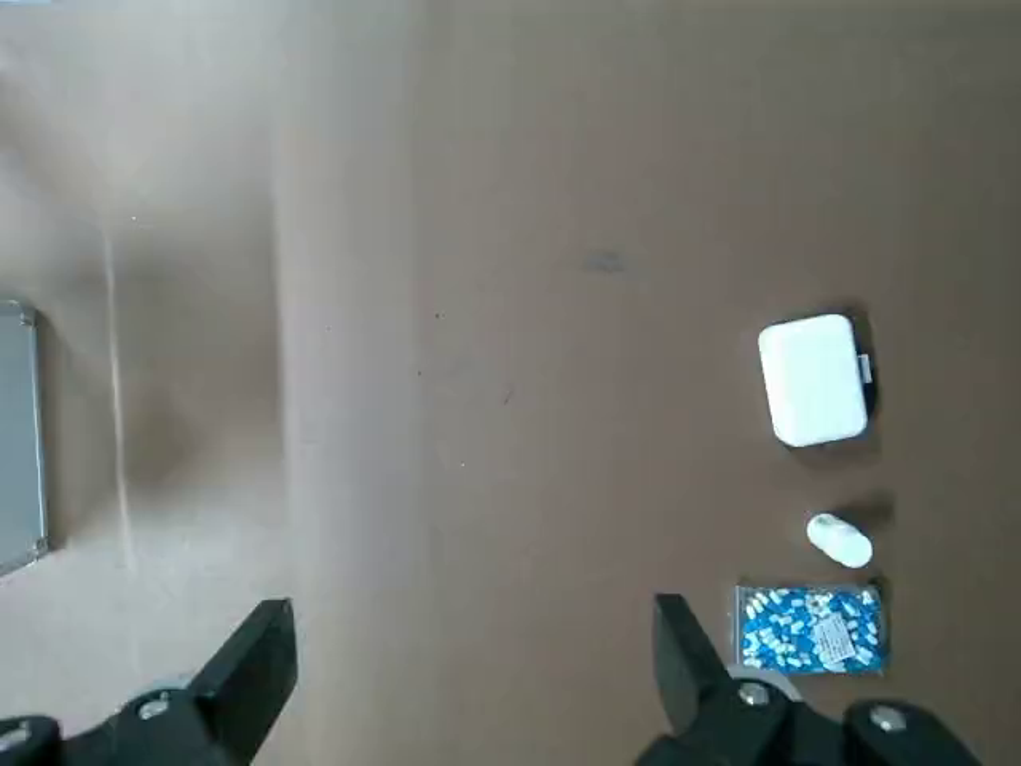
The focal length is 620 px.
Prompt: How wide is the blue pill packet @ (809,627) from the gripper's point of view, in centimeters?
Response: Around 8.2 cm, I'd say.

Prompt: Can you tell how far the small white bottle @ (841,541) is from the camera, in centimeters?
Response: That's 52.3 cm.

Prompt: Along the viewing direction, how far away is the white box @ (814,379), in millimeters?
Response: That's 531 mm.

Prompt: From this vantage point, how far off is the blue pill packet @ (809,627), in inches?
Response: It's about 22.3 in away.

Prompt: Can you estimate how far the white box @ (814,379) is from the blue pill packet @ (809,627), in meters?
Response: Straight line: 0.233 m.

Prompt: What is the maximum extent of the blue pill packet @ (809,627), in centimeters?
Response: It's about 14.0 cm long.

